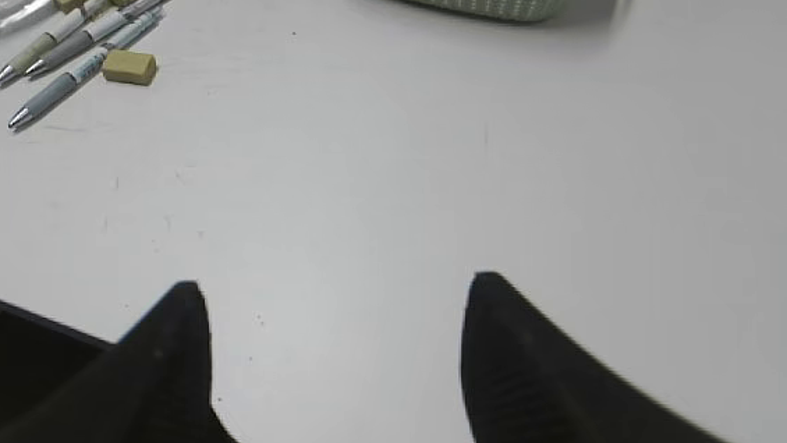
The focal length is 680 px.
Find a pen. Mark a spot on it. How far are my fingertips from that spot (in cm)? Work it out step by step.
Where the fingertips would meet: at (338, 328), depth ≈ 12.1 cm
Pen: at (73, 78), depth ≈ 48.7 cm
Forward = object depth − fingertip depth = 48.7 − 12.1 = 36.6 cm
Right of the fingertips ≈ -19.1 cm
Down from the fingertips ≈ -10.1 cm
Straight-line distance = √(forward² + right² + down²) = √(36.6² + (-19.1)² + (-10.1)²) = 42.5 cm
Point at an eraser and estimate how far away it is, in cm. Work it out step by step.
Location: (123, 67)
Edge pixels: (105, 64), (156, 70)
Span in pixels = √((156 − 105)² + (70 − 64)²) = 51 px
Physical span ≈ 3.6 cm
Distance from the camera = focal length × physical span ÷ span in pixels = 680 × 3.6 ÷ 51 = 48.0 cm
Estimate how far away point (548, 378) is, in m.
0.085
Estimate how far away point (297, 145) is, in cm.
45.0
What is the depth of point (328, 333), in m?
0.369
